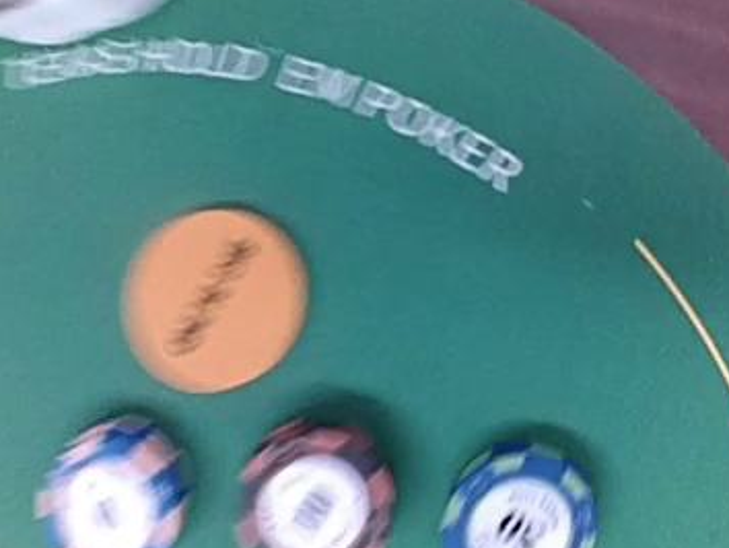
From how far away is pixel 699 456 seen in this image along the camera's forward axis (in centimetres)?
17.2

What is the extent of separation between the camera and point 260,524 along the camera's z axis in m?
0.170

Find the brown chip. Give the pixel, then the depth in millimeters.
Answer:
(314,509), 168 millimeters

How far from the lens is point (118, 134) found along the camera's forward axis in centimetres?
19.9

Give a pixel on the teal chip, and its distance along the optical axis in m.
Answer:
(519,524), 0.166 m

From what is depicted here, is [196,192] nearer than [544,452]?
No

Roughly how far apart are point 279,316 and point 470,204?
0.059 meters

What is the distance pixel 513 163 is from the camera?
0.610ft

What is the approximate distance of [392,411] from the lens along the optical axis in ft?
0.598

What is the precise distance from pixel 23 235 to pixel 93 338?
0.041m

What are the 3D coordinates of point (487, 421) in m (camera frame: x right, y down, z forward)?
(0.032, 0.039, 0.179)

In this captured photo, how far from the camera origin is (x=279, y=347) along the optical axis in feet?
0.604

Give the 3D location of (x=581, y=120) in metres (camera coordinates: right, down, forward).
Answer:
(0.060, -0.043, 0.185)

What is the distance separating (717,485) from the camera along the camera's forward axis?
0.559 ft

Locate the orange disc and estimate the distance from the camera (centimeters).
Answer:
[213,299], 18.7 centimeters

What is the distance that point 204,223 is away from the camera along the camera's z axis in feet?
0.623

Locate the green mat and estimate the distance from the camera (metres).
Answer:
(664, 246), 0.179 metres

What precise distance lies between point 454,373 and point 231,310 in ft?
0.203

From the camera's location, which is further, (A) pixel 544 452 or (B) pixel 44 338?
(B) pixel 44 338

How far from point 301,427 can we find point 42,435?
8.3 cm
